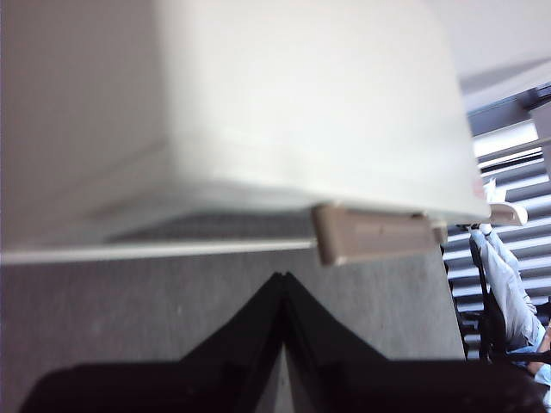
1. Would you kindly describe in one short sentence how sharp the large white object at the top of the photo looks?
The large white object looks blurry and out of focus.
2. what is distance of the spot at (374, 240) to the camera
Use millimeters. Roughly is fine. Leave out the unit.
193
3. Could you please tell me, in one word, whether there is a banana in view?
No
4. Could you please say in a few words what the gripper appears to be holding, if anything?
Nothing that can be seen
